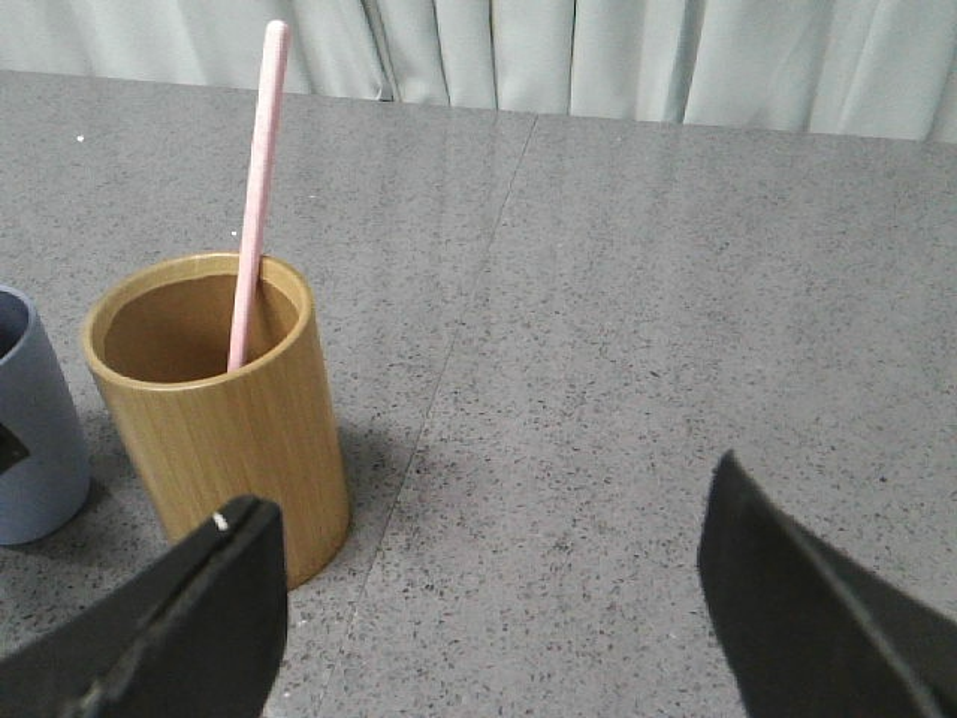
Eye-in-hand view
L/R of the blue cup w.r.t. gripper:
left
distance from fingertips to the bamboo cylinder:
0.170 m
measured depth of the blue cup:
0.327 m
